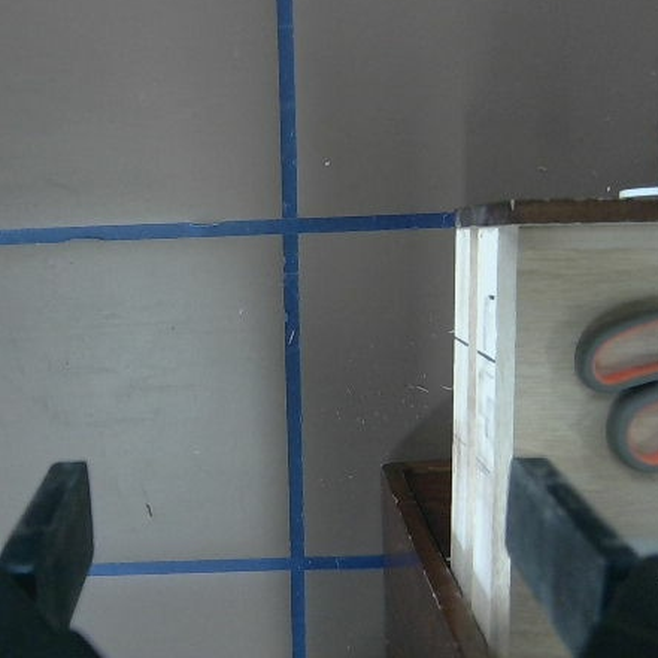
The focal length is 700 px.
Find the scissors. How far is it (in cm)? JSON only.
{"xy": [652, 358], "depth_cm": 33.3}
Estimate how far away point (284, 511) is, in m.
0.477
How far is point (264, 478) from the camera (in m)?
0.473
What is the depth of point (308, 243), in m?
0.443
